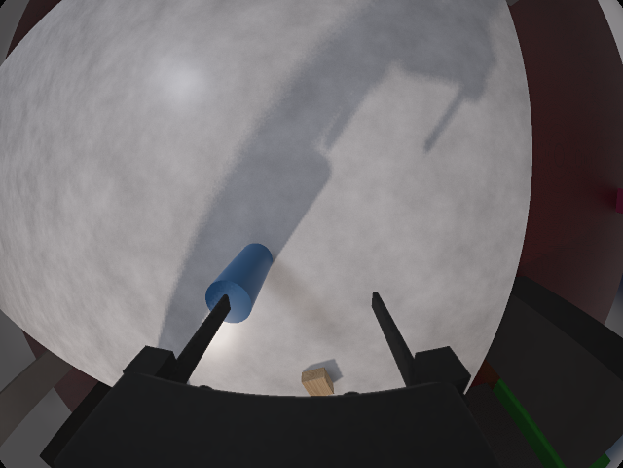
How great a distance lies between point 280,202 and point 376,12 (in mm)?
232

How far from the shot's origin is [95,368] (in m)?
0.29

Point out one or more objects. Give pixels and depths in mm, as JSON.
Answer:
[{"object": "block", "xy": [317, 382], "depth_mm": 248}, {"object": "cylinder", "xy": [241, 282], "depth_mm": 148}]

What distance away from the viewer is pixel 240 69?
18.7 cm

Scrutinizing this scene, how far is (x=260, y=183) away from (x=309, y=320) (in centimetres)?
15.0

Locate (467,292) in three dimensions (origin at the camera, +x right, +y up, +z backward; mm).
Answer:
(189, -71, -242)

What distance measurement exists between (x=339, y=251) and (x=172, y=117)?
8.63 inches

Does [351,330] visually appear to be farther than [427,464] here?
Yes

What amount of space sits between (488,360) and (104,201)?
1.74 meters

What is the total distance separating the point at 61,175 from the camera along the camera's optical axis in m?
0.21

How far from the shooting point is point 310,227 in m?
0.22

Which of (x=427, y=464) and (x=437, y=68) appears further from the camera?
(x=437, y=68)

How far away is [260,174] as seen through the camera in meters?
0.21

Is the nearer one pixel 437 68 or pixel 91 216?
pixel 437 68

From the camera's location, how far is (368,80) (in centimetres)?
19.0

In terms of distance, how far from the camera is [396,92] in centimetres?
19.2

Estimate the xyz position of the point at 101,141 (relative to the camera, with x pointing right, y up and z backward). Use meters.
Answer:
(-0.258, 0.113, -0.199)

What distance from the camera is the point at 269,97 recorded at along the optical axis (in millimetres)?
195
